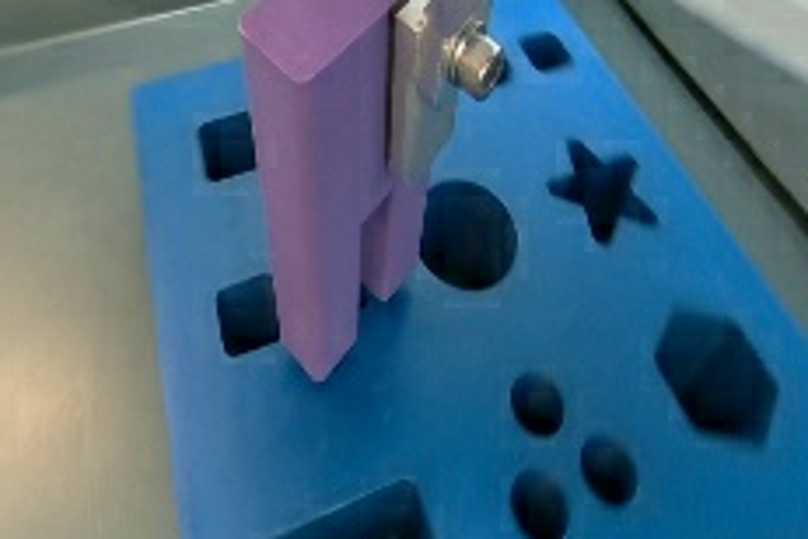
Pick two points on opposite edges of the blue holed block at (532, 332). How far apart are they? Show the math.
Actual size ≈ 22.9 cm
Edges: (165, 377), (773, 304)
Size in pixels = √((773 - 165)² + (377 - 304)²) = 612 px
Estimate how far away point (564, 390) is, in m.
0.19
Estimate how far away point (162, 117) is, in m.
0.25
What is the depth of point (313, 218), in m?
0.13
